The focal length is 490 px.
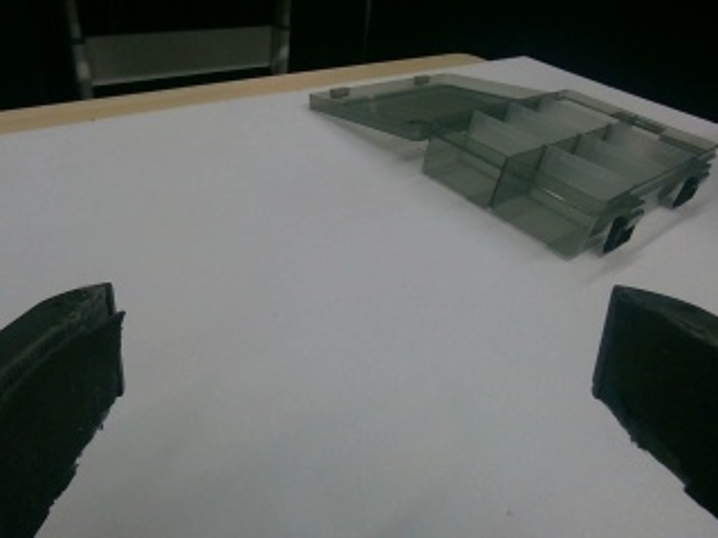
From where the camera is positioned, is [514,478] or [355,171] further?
[355,171]

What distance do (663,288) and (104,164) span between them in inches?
14.40

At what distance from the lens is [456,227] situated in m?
0.324

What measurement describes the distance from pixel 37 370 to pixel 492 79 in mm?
606

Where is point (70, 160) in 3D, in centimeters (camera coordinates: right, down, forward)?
(-19.8, -7.5, 31.6)

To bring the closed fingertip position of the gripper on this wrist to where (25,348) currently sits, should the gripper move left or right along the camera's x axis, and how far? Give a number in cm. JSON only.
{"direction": "left", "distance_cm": 4.2}

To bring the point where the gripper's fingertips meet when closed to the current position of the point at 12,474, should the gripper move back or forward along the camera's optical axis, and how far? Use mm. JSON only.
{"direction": "back", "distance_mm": 59}

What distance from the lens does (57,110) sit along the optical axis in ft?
1.235

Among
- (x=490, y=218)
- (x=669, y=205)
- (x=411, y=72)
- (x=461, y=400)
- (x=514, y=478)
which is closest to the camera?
(x=514, y=478)

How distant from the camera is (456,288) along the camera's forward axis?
27.6cm

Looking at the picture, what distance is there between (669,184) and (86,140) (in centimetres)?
41.7

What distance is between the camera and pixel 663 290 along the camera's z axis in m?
0.306

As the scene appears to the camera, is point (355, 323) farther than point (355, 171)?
No

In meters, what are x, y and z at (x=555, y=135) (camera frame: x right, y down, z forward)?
(0.149, -0.102, 0.387)

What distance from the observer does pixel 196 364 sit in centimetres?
20.6

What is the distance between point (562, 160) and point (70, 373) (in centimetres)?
34.1

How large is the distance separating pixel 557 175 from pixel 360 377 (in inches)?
8.61

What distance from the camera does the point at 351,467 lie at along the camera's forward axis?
0.183 m

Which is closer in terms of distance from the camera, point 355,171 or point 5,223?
point 5,223

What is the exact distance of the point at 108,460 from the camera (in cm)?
16.7

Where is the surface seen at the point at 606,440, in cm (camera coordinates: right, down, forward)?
(10.3, 7.2, 21.3)

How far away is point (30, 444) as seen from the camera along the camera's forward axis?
0.058 m

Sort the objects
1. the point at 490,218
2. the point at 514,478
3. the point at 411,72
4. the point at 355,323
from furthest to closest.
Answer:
the point at 411,72
the point at 490,218
the point at 355,323
the point at 514,478

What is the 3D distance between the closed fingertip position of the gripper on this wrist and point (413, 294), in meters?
0.155

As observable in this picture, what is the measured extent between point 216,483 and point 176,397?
0.041 metres

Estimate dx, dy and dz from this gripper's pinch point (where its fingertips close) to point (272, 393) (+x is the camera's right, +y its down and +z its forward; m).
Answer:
(-0.035, 0.045, 0.088)

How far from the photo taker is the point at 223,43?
1225 millimetres
